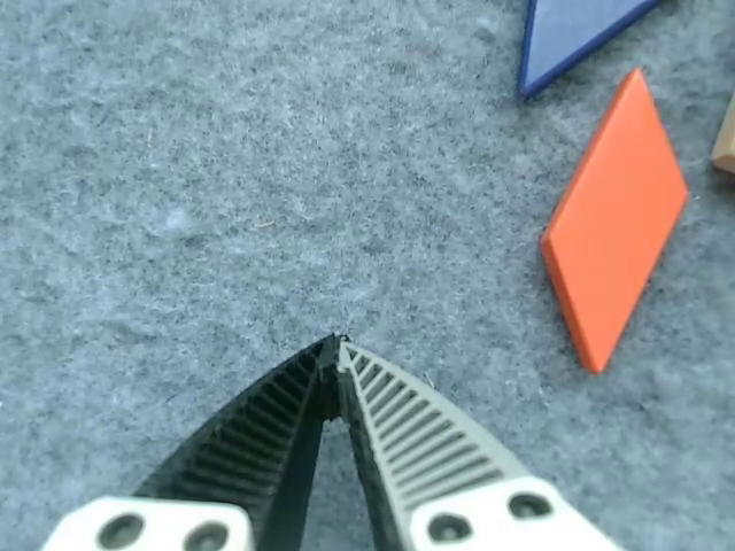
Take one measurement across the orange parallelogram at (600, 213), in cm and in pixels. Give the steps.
Real size: about 2.6 cm
Opposite edges: (564, 195), (664, 245)
Size in pixels = sqrt((664 - 564)^2 + (245 - 195)^2) = 112 px
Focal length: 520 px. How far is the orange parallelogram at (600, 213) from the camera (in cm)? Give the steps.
Depth = focal length * real size / size in pixels = 520 * 2.6 / 112 = 12.1 cm
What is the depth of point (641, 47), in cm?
13.6
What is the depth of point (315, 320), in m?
0.135
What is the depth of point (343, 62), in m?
0.140
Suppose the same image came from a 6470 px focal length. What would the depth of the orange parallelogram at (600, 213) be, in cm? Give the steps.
Depth = focal length * real size / size in pixels = 6470 * 2.6 / 112 = 150.2 cm
